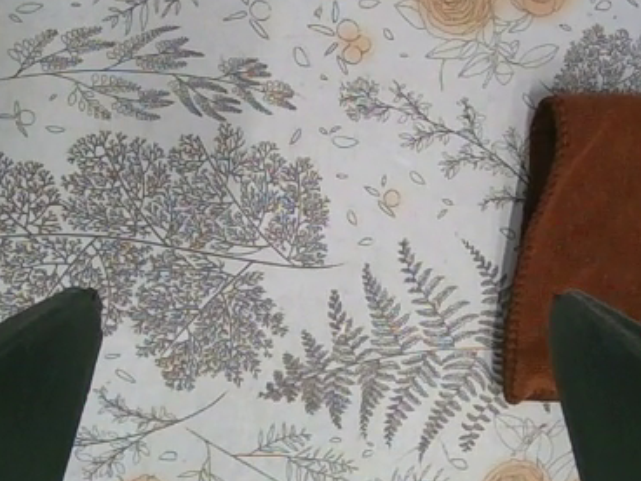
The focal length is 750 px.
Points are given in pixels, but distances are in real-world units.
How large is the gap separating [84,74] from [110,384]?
12.1 centimetres

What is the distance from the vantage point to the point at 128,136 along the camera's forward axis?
0.29m

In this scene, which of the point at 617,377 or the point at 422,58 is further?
the point at 422,58

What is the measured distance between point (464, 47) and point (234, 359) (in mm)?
163

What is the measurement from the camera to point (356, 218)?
0.32 metres

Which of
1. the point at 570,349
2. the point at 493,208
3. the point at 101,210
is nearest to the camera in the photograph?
the point at 570,349

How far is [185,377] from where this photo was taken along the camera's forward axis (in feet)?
1.01

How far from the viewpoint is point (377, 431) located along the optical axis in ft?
1.10

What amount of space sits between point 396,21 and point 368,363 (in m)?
0.15

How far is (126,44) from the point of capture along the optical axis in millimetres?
280

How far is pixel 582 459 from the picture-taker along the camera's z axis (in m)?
0.13

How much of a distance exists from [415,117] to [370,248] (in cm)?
5.9

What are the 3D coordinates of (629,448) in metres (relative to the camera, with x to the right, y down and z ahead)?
(0.045, 0.030, 0.109)

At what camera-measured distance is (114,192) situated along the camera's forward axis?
0.945 ft

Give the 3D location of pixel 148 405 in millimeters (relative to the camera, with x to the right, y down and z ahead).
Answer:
(-69, 66, 306)

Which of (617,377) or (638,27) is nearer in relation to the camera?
(617,377)

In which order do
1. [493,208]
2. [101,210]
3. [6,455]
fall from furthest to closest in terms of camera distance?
[493,208] > [101,210] > [6,455]

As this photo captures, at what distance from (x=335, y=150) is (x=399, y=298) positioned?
0.07 metres

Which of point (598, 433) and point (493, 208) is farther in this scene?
point (493, 208)

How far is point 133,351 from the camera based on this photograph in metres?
0.30

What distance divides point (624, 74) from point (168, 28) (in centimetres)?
20.7

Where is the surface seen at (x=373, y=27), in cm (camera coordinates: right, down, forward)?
(2.2, -8.8, 30.4)

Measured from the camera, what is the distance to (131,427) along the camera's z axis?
30.6 cm
